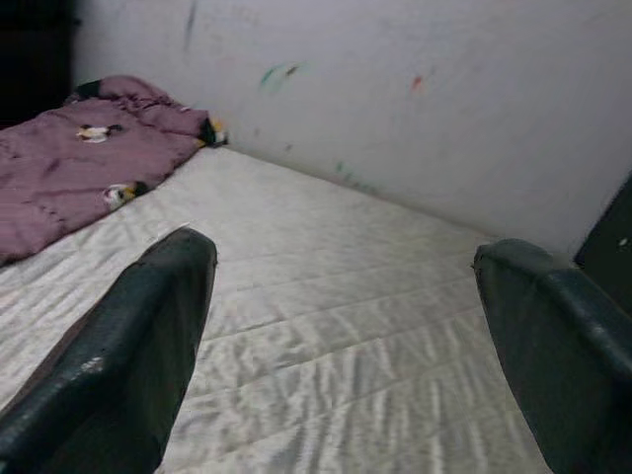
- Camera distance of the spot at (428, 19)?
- 1.152 m, roughly.
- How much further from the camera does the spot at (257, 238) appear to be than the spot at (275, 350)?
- I'd say 0.281 m.
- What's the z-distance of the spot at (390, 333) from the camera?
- Estimated at 0.795 m.
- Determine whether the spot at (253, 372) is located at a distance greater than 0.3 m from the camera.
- yes
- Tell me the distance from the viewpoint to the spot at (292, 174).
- 1.353 m or so.
